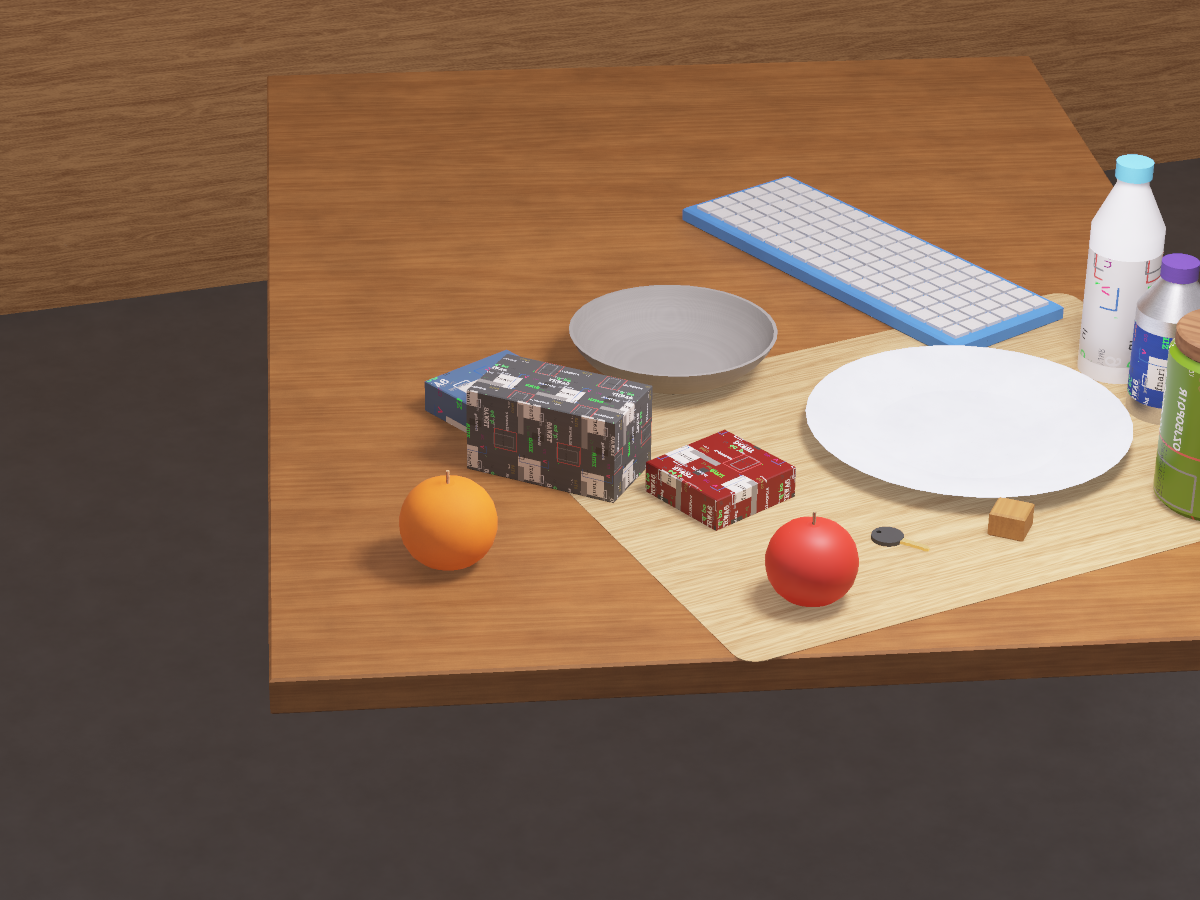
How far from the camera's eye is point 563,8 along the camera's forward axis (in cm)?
449.7

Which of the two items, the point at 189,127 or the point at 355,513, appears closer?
the point at 355,513

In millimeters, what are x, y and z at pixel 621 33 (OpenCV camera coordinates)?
(34, -652, 4549)

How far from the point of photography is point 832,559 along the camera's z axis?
2052 millimetres

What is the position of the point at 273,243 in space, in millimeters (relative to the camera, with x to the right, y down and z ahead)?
(-296, -187, 2632)

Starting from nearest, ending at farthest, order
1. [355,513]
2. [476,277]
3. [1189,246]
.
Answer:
[355,513], [476,277], [1189,246]

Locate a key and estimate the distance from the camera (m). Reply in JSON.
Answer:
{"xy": [893, 538], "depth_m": 2.168}

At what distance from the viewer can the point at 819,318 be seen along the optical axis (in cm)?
250.8

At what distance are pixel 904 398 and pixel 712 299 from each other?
0.653ft

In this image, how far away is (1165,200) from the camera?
485.8 centimetres

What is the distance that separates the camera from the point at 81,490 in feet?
12.948

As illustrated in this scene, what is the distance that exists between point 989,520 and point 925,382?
23.9cm

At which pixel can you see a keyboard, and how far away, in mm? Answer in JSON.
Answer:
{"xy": [873, 265], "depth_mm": 2563}

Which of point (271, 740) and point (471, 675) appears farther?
point (271, 740)

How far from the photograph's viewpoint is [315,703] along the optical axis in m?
2.009

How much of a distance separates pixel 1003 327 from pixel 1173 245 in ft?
7.612

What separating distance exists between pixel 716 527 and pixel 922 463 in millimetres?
194

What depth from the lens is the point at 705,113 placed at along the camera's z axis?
2921 millimetres

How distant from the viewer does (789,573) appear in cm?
205.6
